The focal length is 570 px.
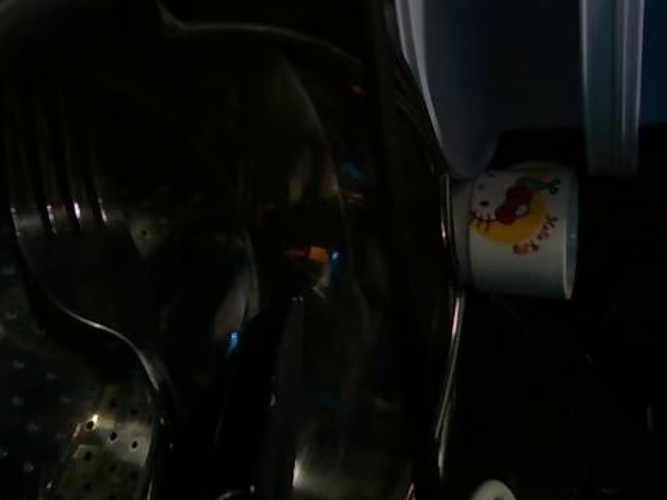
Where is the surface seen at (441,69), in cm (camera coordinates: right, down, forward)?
(6.2, -10.4, 32.1)

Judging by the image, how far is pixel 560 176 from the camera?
34.8cm

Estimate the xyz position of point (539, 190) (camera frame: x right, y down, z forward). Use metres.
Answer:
(0.127, -0.037, 0.344)

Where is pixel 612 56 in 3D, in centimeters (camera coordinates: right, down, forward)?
(12.6, -8.7, 24.9)

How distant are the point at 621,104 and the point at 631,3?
47 mm

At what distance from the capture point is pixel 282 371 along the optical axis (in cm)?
8.5

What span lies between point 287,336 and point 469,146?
0.30 meters

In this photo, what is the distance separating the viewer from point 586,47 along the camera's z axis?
0.815 ft

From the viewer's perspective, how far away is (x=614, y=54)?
24.8 cm

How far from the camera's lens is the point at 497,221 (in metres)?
0.35

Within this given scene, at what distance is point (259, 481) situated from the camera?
68mm

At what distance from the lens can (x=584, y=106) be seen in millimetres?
269

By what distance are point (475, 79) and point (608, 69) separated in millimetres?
123

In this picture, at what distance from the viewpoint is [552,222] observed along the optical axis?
1.092 ft

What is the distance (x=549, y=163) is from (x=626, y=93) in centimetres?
10.7

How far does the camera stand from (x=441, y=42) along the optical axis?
32.0 centimetres

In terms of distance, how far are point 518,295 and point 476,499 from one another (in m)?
0.13
